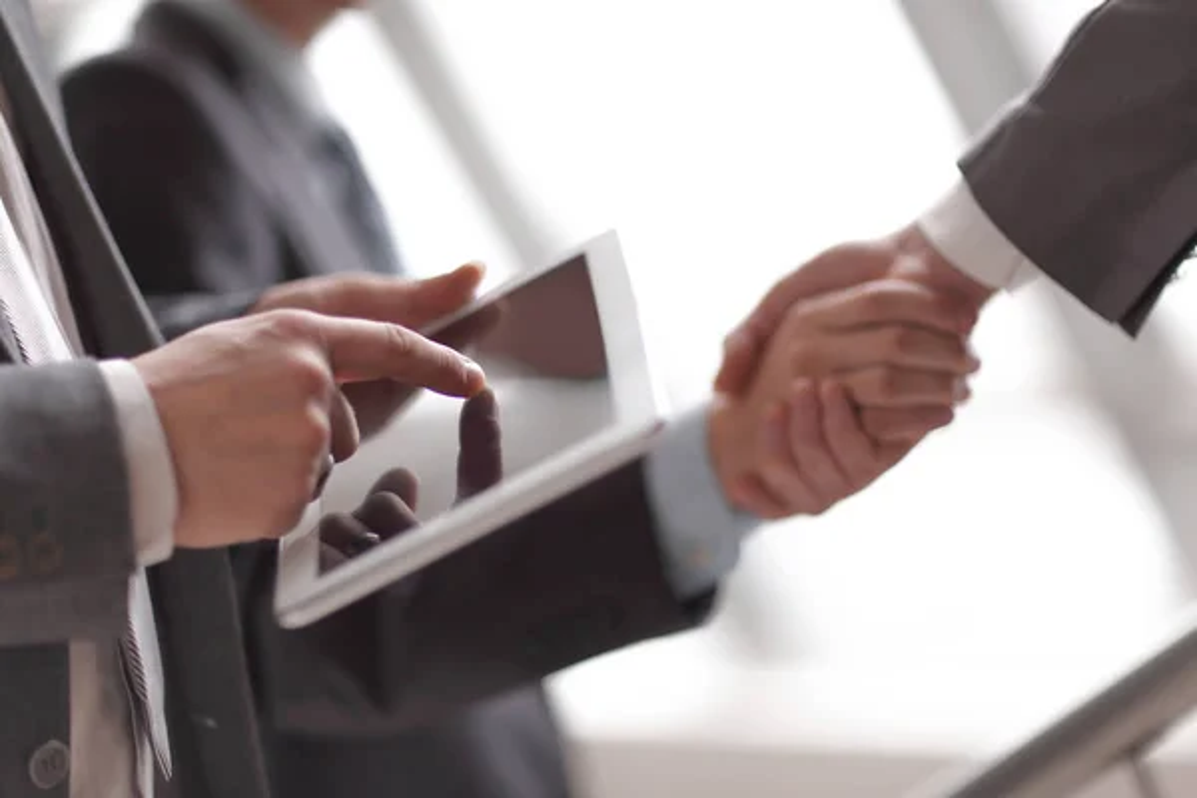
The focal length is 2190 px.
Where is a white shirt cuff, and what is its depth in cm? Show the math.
Position in the image: (144, 463)
Edges: (124, 362), (162, 559)
Span in the image = sqrt((162 - 124)^2 + (559 - 362)^2) = 201 px
Actual span: about 7.7 cm
Depth = focal length * actual span / span in the image = 2190 * 7.7 / 201 = 83.9 cm
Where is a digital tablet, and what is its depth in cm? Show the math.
Position in the image: (539, 425)
Edges: (280, 621), (635, 302)
Span in the image = sqrt((635 - 280)^2 + (621 - 302)^2) = 477 px
Actual span: about 21.3 cm
Depth = focal length * actual span / span in the image = 2190 * 21.3 / 477 = 97.8 cm
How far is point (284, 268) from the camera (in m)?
1.311
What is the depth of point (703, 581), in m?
1.229
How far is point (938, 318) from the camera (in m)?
1.160
